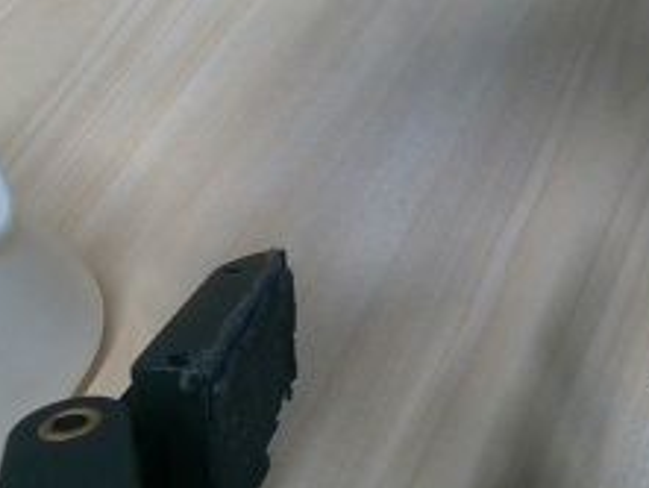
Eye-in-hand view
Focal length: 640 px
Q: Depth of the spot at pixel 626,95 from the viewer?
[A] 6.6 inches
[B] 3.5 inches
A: A
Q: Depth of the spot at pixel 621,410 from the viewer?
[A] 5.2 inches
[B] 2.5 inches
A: A
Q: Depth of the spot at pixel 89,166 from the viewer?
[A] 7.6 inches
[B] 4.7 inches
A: A
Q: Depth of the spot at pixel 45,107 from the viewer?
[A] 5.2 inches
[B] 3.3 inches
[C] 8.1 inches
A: C
